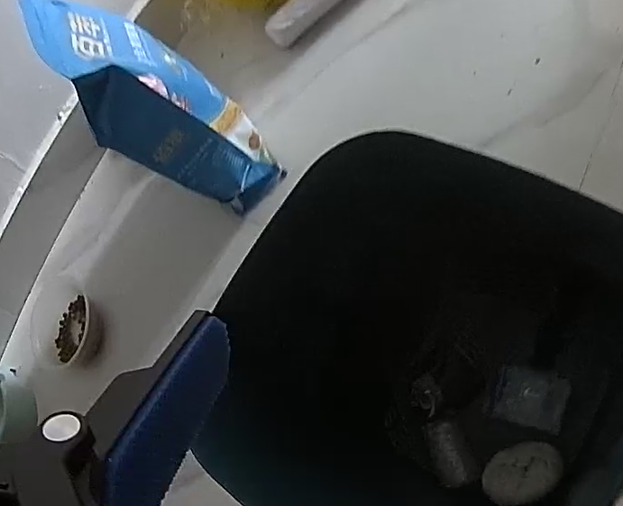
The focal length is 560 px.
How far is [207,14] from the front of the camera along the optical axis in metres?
0.855

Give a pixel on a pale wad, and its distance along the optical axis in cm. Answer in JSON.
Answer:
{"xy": [523, 470], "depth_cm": 42.0}

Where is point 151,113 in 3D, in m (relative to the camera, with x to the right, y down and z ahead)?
(-0.163, -0.131, 0.527)

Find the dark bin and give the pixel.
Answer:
(435, 230)

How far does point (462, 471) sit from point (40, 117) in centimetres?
74.4

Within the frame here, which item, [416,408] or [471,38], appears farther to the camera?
[471,38]

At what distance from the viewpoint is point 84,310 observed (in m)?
0.757

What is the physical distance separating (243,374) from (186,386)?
231 mm

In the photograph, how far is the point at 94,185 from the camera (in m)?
0.856

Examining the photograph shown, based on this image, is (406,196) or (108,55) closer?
(406,196)

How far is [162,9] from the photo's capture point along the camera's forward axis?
83.1 cm

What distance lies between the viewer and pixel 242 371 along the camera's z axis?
329mm

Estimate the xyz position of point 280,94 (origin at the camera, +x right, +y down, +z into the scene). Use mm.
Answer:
(-46, -214, 740)

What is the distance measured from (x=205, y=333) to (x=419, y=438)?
425 millimetres

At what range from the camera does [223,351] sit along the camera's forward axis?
122 millimetres

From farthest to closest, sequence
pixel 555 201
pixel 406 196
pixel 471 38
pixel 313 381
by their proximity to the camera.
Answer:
pixel 471 38
pixel 313 381
pixel 406 196
pixel 555 201

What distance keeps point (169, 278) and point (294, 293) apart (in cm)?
41.7

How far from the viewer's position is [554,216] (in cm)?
25.1

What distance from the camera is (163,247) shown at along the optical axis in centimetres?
74.0
